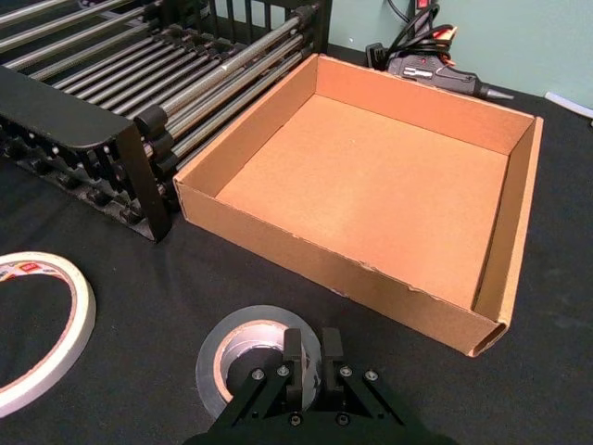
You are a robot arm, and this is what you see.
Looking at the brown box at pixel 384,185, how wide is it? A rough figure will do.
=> 8 inches
